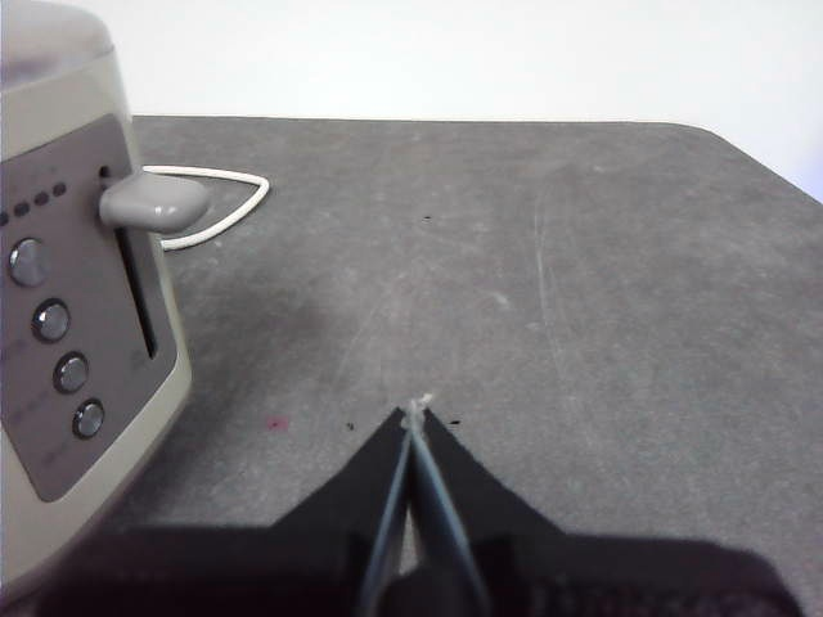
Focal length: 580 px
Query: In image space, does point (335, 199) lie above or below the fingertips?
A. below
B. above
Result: B.
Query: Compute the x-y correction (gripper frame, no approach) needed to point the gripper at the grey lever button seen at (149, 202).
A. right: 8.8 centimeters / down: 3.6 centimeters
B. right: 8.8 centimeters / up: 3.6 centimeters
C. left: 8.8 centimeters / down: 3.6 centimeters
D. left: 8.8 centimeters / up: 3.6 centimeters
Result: D.
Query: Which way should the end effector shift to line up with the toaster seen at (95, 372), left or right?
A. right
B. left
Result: B.
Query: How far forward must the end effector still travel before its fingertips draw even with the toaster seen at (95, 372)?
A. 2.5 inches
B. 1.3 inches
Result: A.
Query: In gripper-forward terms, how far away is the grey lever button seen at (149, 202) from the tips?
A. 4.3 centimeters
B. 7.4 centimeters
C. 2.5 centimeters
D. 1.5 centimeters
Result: B.
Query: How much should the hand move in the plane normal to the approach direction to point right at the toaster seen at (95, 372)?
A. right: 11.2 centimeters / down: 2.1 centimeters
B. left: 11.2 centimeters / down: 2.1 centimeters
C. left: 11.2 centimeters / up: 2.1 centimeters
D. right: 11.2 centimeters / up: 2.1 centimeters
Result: B.
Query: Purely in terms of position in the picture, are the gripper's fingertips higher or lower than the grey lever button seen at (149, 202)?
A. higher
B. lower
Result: B.
